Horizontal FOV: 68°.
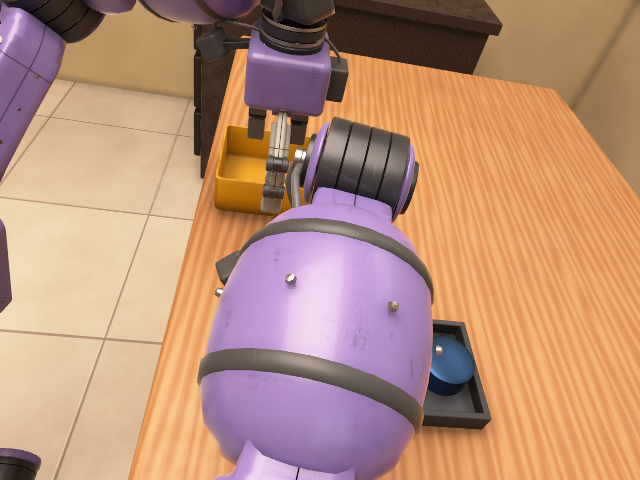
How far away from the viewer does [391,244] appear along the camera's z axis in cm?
24.8

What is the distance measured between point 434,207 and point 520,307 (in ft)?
0.761

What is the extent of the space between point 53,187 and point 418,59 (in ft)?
4.682

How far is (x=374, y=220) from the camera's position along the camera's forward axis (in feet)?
0.860

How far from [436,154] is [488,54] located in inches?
62.64

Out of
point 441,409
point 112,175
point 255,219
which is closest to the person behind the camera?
point 441,409

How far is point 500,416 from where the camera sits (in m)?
0.582

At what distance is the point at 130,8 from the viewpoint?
21.10 inches

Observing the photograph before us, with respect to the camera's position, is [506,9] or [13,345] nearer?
[13,345]

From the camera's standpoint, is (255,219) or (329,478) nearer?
(329,478)

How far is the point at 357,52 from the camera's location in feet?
5.351

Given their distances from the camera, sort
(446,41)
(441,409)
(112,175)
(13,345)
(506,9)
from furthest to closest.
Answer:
1. (506,9)
2. (112,175)
3. (446,41)
4. (13,345)
5. (441,409)

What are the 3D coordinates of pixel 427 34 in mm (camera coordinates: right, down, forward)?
(359, -686, 1593)

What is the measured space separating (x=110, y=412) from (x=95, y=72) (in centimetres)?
173.4

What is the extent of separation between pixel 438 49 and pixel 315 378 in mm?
1643

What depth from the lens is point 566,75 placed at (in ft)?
7.782

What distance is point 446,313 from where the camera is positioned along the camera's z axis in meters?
0.684

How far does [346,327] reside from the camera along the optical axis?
21.5 cm

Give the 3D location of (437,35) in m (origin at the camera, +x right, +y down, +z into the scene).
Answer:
(0.393, -0.684, 1.595)

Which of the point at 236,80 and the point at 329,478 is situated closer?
the point at 329,478

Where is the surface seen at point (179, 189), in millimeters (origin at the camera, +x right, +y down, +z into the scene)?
(-569, -205, 1932)

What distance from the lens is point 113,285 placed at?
60.95 inches

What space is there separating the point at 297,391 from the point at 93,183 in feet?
6.236
